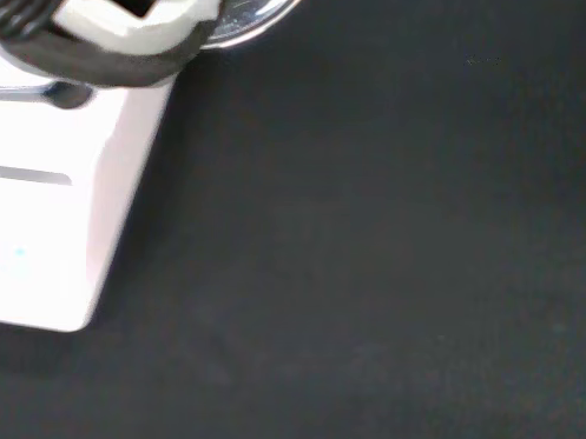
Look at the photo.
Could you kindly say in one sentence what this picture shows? The picture shows a dark surface with part of a white object on the left and the curved edge of a clear, shiny item at the top, next to some dark and white parts.
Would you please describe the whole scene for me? A plain dark surface fills most of the view. On the left is a white object with a rounded corner and some grey markings, partly cut off by the edge of the photo. Near the top left there are dark and white parts that may belong to the gripper, with the curved rim of something clear and shiny beside them.
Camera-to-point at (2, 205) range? In camera coordinates, the point at (2, 205) has a depth of 0.332 m.
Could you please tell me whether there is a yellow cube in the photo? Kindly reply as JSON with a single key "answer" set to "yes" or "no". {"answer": "no"}
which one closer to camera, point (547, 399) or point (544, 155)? The nearer to the camera, of point (547, 399) and point (544, 155), is point (547, 399).
